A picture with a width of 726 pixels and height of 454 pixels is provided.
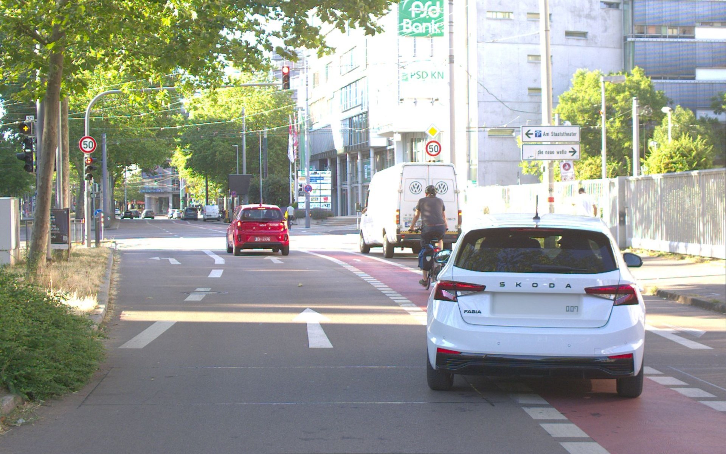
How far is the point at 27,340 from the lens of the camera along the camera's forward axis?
9962 millimetres

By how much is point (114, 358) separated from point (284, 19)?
12.7 metres

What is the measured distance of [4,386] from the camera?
946 cm

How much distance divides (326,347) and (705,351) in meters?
4.04

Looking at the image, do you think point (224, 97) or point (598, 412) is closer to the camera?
point (598, 412)

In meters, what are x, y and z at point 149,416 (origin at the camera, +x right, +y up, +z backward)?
(-1.49, -1.36, -9.16)

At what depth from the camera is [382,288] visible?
2252cm

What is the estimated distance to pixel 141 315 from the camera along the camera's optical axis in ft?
55.5

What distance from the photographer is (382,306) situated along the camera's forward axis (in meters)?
18.7

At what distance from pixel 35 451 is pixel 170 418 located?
1419 millimetres

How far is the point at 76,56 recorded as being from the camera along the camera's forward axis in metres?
18.9

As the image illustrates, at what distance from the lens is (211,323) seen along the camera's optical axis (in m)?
15.9

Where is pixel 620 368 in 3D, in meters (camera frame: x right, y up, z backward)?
(1.87, -1.04, -9.31)

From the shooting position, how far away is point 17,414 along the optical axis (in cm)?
892

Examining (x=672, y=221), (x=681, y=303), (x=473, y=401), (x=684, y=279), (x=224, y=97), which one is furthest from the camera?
(x=224, y=97)

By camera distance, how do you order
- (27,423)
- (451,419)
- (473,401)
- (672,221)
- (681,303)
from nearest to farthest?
(27,423)
(451,419)
(473,401)
(681,303)
(672,221)

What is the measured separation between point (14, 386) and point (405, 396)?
2.96 m

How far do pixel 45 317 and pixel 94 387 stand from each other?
2.83 feet

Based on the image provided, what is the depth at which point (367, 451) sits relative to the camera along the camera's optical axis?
799 centimetres

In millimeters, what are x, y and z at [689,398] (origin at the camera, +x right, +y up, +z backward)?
(2643, -1408, -10420)

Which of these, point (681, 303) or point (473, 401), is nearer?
point (473, 401)

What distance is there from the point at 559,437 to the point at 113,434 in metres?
2.95

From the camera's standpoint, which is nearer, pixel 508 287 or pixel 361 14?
pixel 508 287
